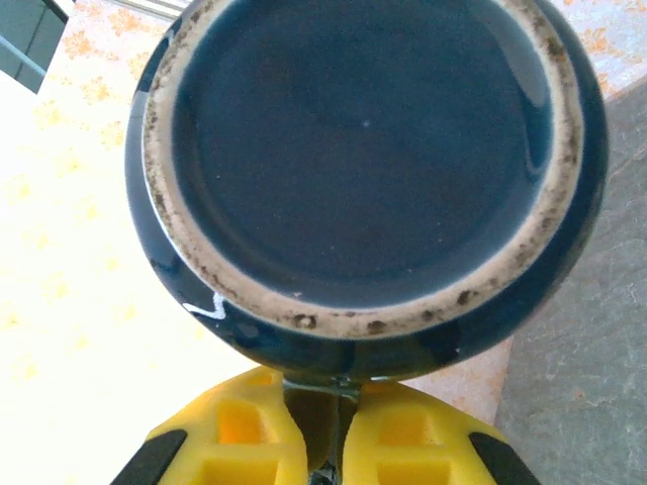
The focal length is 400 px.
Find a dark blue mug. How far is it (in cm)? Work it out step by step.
Pixel: (365, 179)
Edges: (127, 189), (602, 189)
Size in the image = 602 - 127 = 475 px
Actual size: about 7.8 cm
Distance = focal length * actual size / size in the image = 400 * 7.8 / 475 = 6.6 cm
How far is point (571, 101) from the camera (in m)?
0.064
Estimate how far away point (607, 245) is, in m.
0.516
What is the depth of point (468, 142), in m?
0.068
